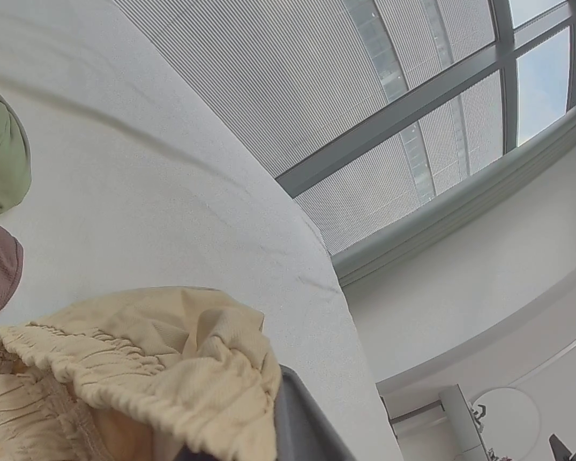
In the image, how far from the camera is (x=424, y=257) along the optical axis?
2.067m

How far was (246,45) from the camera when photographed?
40.85 inches

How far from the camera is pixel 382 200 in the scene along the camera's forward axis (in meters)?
1.794

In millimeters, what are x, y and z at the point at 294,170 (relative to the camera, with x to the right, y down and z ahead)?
(39, -344, 1572)

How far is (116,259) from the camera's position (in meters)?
0.301

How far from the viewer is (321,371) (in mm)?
676

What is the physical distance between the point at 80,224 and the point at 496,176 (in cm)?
227.9

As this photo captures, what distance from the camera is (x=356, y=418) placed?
0.711 metres

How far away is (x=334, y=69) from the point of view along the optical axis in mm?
1217

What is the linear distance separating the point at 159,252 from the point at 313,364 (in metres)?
0.479

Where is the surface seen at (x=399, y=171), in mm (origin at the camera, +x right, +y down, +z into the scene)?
(700, -359, 1663)

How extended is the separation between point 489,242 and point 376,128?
1.304 meters

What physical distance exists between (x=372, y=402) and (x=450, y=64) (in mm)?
1724

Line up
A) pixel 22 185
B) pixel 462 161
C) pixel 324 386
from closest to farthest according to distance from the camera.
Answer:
1. pixel 22 185
2. pixel 324 386
3. pixel 462 161

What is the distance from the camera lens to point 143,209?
15.35 inches

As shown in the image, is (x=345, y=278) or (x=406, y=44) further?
(x=345, y=278)

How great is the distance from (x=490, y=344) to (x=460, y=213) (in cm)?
108.9

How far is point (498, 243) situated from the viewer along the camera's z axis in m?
1.831

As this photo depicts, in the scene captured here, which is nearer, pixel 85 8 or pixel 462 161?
pixel 85 8

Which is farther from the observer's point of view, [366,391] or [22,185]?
[366,391]

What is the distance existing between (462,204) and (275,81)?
1535mm

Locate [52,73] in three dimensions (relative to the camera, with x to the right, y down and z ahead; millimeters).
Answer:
(-368, -252, 308)

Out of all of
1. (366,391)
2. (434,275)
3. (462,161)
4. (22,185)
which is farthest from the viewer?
(434,275)
